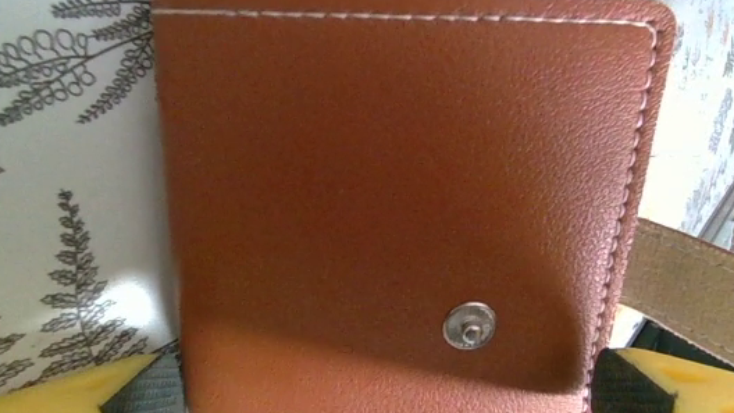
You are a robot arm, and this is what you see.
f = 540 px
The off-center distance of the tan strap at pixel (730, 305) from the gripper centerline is 7 cm to the right.
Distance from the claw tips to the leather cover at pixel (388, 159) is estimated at 4 cm.
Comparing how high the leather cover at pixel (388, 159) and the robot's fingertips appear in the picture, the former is higher.
